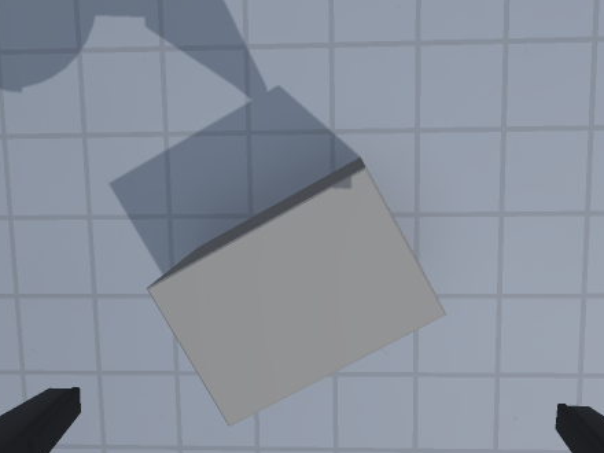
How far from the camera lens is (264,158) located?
33.7 cm

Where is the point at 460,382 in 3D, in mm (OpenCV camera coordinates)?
(86, 85, 348)

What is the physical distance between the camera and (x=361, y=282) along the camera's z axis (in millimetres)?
251

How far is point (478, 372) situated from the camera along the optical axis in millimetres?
347

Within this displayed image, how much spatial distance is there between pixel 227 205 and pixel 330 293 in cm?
11.0

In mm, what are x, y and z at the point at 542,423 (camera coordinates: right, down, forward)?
(131, 107, 349)

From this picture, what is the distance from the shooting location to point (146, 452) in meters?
0.367

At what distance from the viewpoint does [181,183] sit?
34.2 centimetres

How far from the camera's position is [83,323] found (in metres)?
0.358

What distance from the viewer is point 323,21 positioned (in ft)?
1.065

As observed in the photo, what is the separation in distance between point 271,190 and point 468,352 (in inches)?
5.42

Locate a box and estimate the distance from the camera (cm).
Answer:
[295, 294], 25.3 cm

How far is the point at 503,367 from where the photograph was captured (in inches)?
13.60
